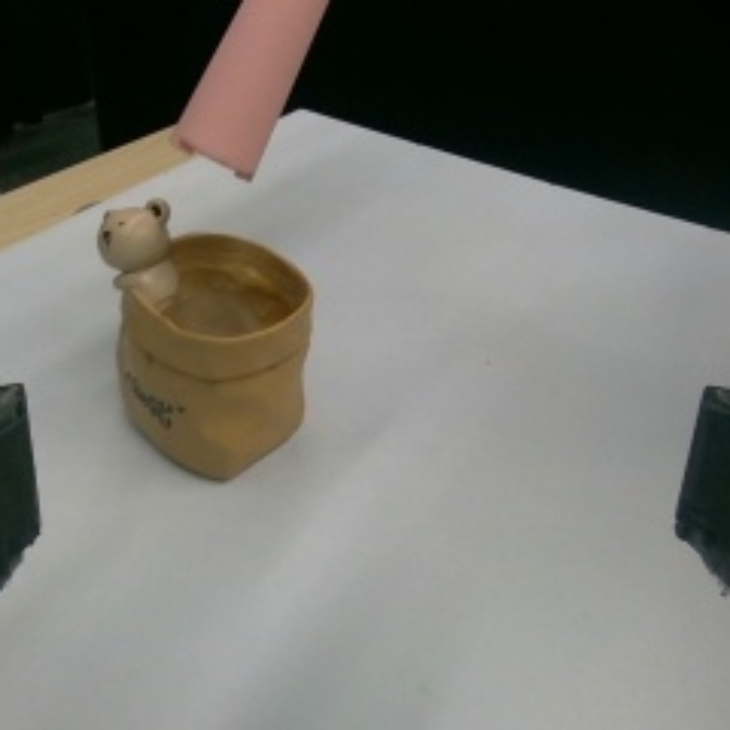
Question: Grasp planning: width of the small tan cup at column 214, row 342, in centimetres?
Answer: 7.4 cm

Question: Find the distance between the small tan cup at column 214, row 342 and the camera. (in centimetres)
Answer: 23.6 cm

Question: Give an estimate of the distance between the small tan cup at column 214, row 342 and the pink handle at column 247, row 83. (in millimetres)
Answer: 87 mm

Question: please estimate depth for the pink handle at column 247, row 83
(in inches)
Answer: 7.7 in

